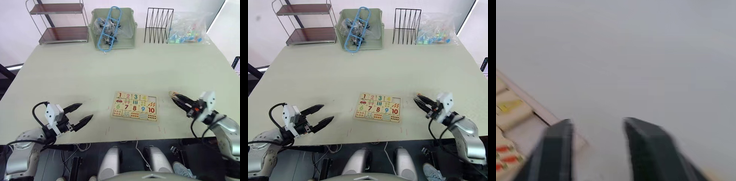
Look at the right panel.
Give the depth of the point at x=526, y=175 relative to the camera. [cm] Digits only. 6.7
From the camera, how far is the point at x=519, y=140, in cm? Digits only. 18.0
What's the as-the-crow-flies distance from the point at x=502, y=143 to the point at x=526, y=175, in cm? Digits only. 11.9
Could you estimate how far the point at x=502, y=143 is from the camera, in cm? Digits only. 17.4
